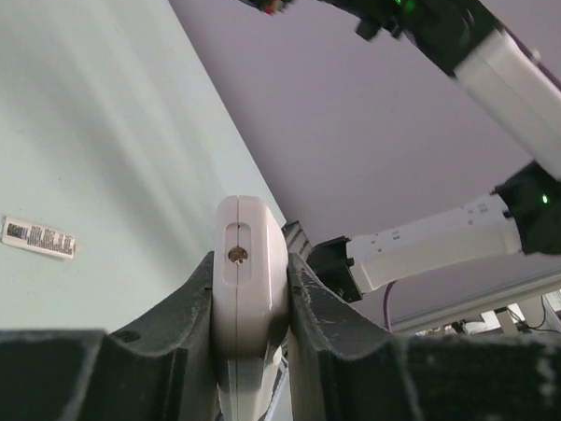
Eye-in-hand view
<question>Looking at this photo, what's the depth of the point at x=37, y=58, in m? Tell me briefly.</question>
<answer>The camera is 0.398 meters from the point at x=37, y=58.</answer>
<question>Looking at this photo, what's the depth of the point at x=111, y=171, in m? Tell me briefly.</question>
<answer>The camera is 0.426 meters from the point at x=111, y=171.</answer>
<question>Looking at this photo, what's the depth of the point at x=3, y=270, in m? Tell me briefly.</question>
<answer>The camera is 0.279 meters from the point at x=3, y=270.</answer>
<question>Looking at this photo, what's the depth of the point at x=343, y=308, in m? Tell me briefly.</question>
<answer>The camera is 0.094 meters from the point at x=343, y=308.</answer>
<question>Looking at this photo, what's the depth of the point at x=60, y=283, in m? Tell me briefly.</question>
<answer>The camera is 0.315 meters from the point at x=60, y=283.</answer>
<question>Looking at this photo, what's the depth of the point at x=404, y=56, in m? Tell me briefly.</question>
<answer>The camera is 0.741 meters from the point at x=404, y=56.</answer>
<question>depth of the point at x=452, y=167
In m, please. Tell me briefly.</question>
<answer>0.766 meters, roughly.</answer>
<question>Distance of the point at x=111, y=171 relative to the point at x=3, y=270, in m? Tell me briefly.</question>
<answer>It's about 0.171 meters.</answer>
